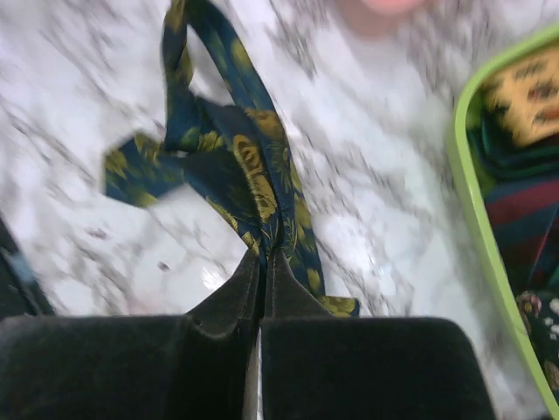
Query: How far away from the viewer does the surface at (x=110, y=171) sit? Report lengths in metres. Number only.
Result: 0.365
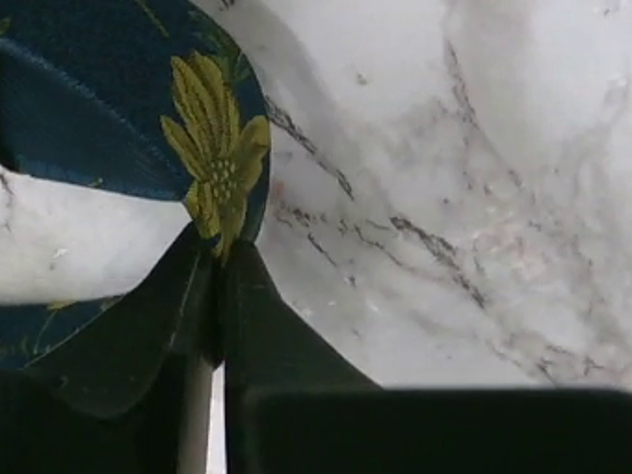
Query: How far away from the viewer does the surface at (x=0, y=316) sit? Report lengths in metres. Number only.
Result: 0.194
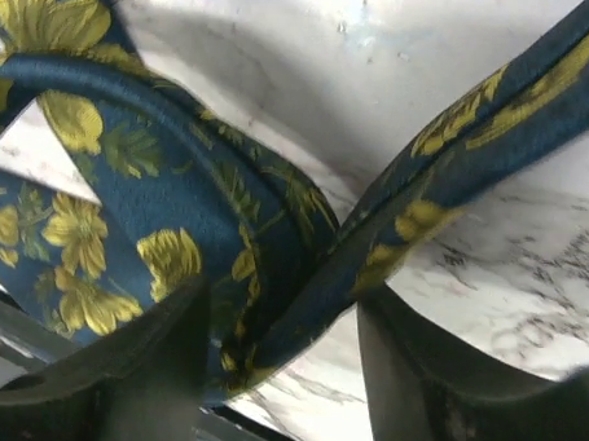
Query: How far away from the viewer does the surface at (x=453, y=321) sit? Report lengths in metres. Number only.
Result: 0.162
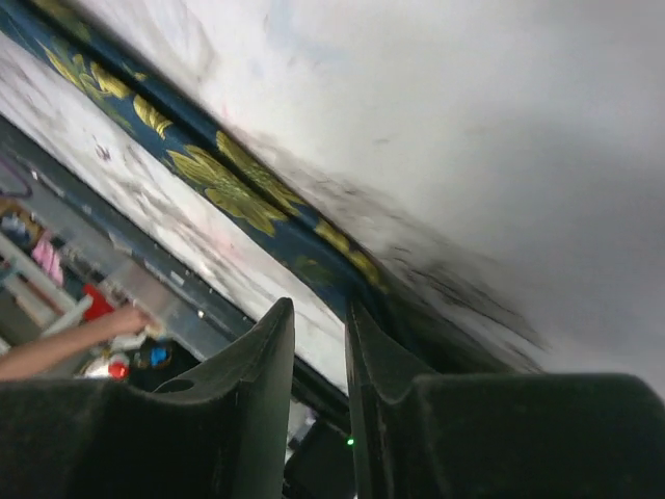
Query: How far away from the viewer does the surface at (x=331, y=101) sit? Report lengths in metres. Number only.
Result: 0.099
